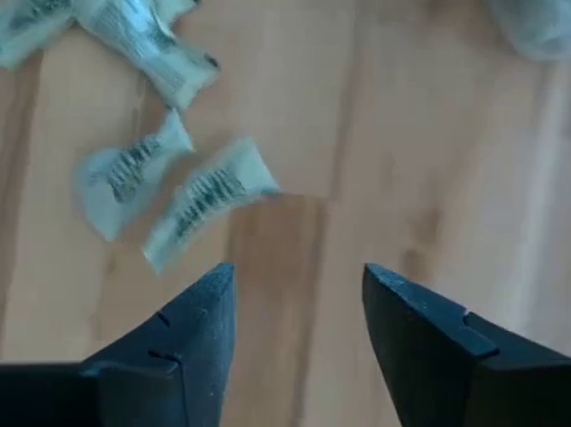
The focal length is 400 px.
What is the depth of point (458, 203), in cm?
16.7
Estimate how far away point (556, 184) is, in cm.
16.7
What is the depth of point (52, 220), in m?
0.17
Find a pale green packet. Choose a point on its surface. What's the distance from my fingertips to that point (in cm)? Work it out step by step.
Where the fingertips would meet: at (303, 278), depth ≈ 10.9 cm
Pale green packet: at (234, 180), depth ≈ 16.2 cm
Ahead = object depth - fingertip depth = 16.2 - 10.9 = 5.3 cm
Right of the fingertips ≈ -2.3 cm
Down from the fingertips ≈ -3.1 cm
Total distance = √(ahead² + right² + down²) = √(5.3² + (-2.3)² + (-3.1)²) = 6.6 cm
